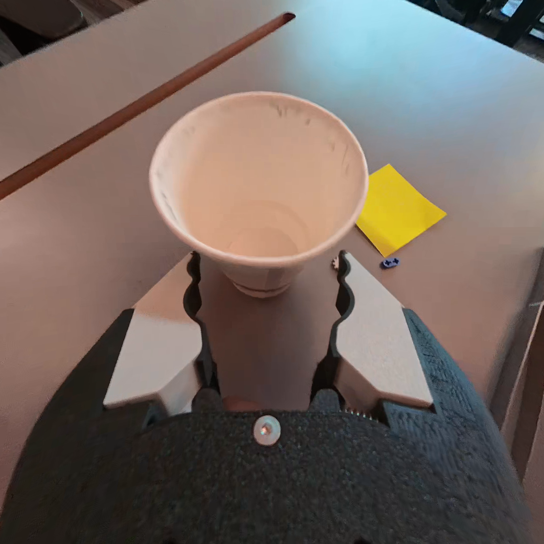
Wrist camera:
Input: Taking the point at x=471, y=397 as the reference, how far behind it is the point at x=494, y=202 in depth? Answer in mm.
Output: The distance from the camera to the point at x=494, y=202 exceeds that to the point at x=471, y=397 by 167mm.
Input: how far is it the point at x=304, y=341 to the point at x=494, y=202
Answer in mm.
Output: Measured point to point, the point at x=304, y=341 and the point at x=494, y=202 are 237mm apart.
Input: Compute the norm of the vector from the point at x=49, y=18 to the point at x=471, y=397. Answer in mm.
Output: The straight-line distance between the point at x=49, y=18 and the point at x=471, y=397 is 554mm.
